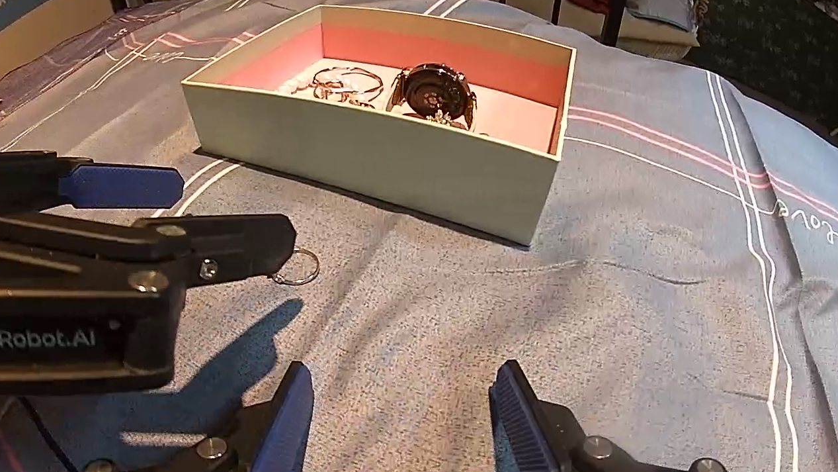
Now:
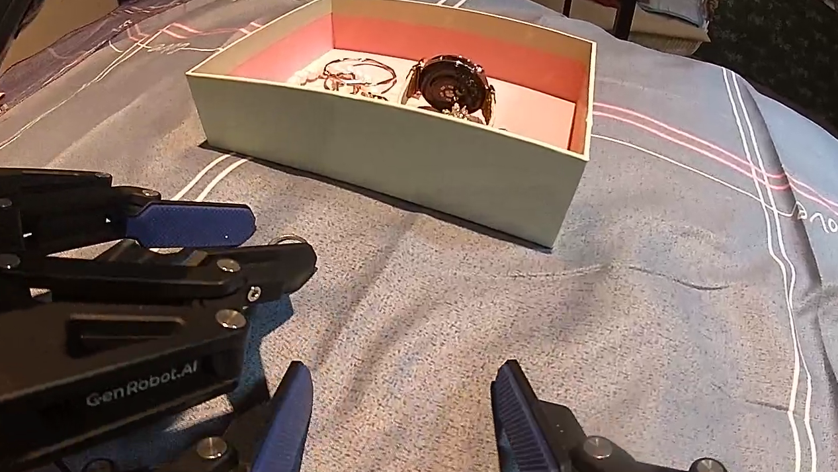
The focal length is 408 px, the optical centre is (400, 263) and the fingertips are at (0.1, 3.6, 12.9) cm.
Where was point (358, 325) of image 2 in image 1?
[344, 317]
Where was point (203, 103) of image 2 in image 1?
[197, 111]
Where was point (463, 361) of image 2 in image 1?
[442, 351]
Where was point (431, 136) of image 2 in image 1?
[414, 141]
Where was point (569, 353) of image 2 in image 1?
[544, 342]
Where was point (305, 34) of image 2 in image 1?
[296, 44]
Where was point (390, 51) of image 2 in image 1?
[378, 60]
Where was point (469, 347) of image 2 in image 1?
[447, 338]
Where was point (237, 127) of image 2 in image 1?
[230, 134]
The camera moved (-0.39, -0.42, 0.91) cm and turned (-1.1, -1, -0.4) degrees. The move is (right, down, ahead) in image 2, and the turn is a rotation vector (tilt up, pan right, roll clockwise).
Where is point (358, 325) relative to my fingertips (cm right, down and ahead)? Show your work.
Match in image 1: (344, 317)
Lens distortion: small
Without the rotation = (344, 317) rotated by (1.1, 1, 0.4) degrees = (351, 309)
Parallax in y = 309 − 325 = -16 px
Pixels from centre = 309 − 263 = 46 px
Depth = (focal length × move down − pixels from centre × move ahead) ÷ parallax = (408 × (-0.42) − 46 × 0.91) ÷ (-16) = (-171.36 − 41.86) ÷ (-16) = -213.22 ÷ (-16) = 13.3 cm
Right of the camera = (x − centre x) × depth ÷ focal length = (358 − 400) × 13.3 ÷ 408 = -1.4 cm
Down from the camera = (y − centre y) × depth ÷ focal length = (325 − 263) × 13.3 ÷ 408 = 2.0 cm
From the fingertips = (right, down, depth) − fingertips = (-1.4, 2.0, 13.3) − (0.1, 3.6, 12.9) = (-1.5, -1.6, 0.4) cm
Between the fingers? maybe
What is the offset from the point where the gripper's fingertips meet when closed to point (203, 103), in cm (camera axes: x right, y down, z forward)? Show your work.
Match in image 1: (197, 111)
Lens distortion: too large to triangulate
Depth ≈ 18.7 cm
Right of the camera ≈ -10.5 cm
Down from the camera ≈ -8.5 cm
From the fingertips = (right, down, depth) − fingertips = (-10.5, -8.5, 18.7) − (0.1, 3.6, 12.9) = (-10.6, -12.1, 5.8) cm
Between the fingers? no
